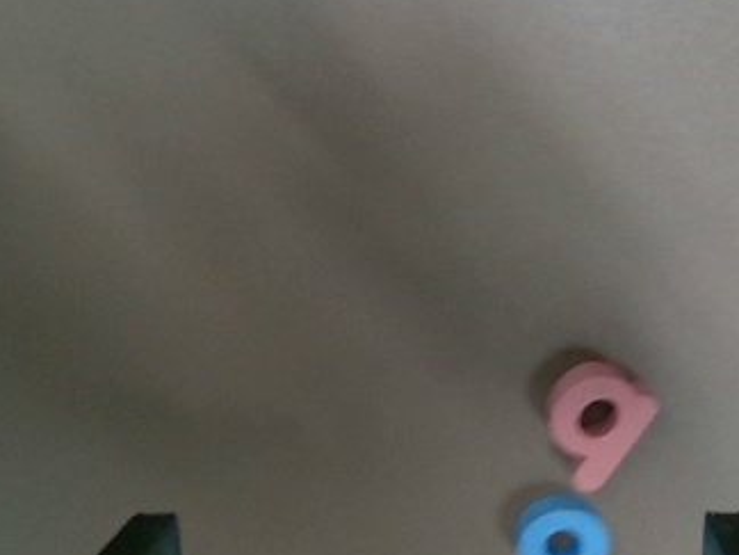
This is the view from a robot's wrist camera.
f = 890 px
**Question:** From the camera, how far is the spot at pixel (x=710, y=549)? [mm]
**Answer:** 140 mm

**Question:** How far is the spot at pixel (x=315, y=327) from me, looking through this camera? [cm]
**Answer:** 23.3 cm

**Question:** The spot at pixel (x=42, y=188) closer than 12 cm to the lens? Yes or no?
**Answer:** no

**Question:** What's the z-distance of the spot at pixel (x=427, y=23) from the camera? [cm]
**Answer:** 20.2 cm

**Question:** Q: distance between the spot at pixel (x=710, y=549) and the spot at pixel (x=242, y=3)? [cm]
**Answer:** 14.9 cm

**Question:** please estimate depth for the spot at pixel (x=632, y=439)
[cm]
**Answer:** 23.2 cm

